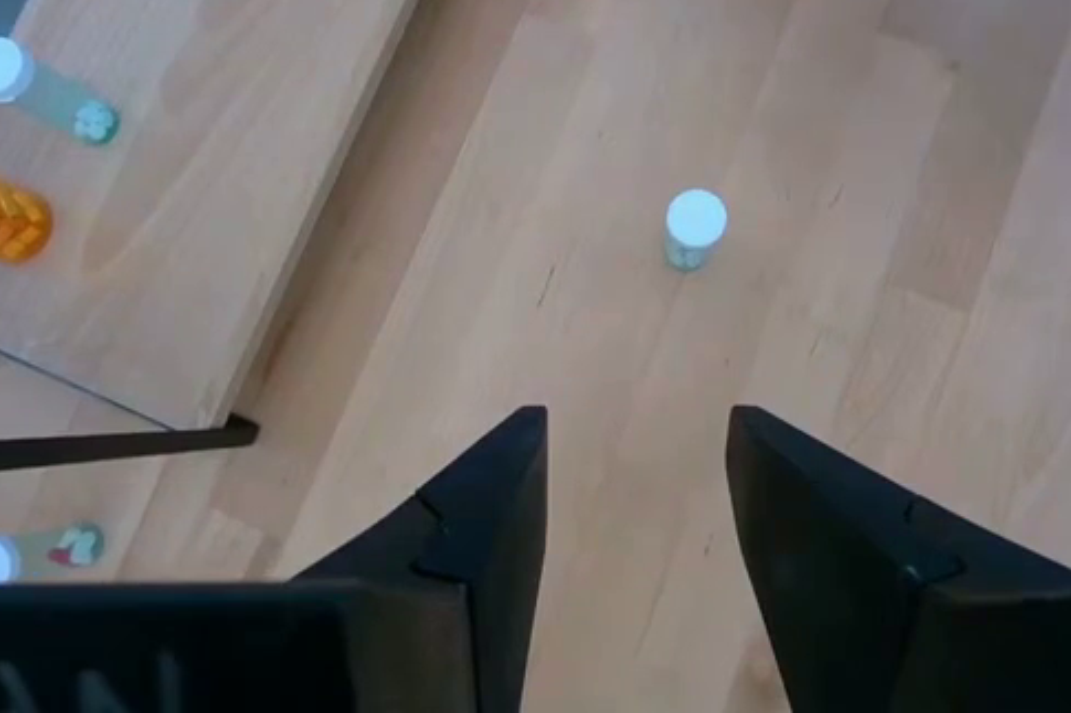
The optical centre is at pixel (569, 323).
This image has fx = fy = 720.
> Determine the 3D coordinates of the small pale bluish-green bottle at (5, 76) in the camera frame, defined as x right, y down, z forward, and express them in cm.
(-24.4, -10.7, 30.6)
